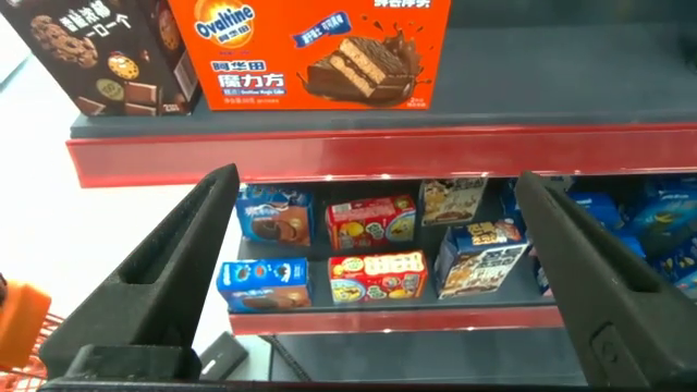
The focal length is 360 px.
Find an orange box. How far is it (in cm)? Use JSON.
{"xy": [306, 54], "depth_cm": 17.0}
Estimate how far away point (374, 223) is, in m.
0.442
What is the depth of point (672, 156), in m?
0.204
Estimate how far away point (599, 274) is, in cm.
8.2
